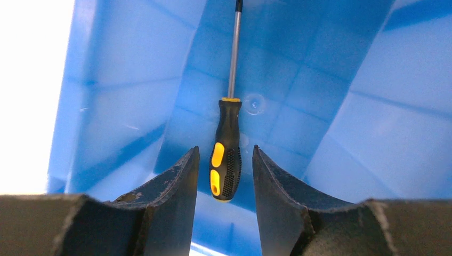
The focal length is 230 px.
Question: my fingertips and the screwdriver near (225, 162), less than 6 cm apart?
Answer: Yes

